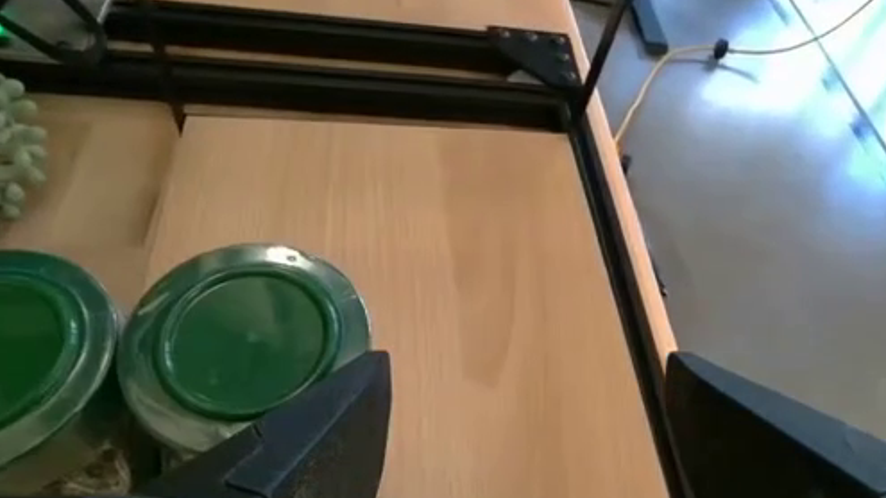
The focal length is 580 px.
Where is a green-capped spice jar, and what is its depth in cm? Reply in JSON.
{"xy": [247, 321], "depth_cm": 10.9}
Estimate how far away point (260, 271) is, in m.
0.114
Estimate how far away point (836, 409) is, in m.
1.254
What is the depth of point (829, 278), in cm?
145.0
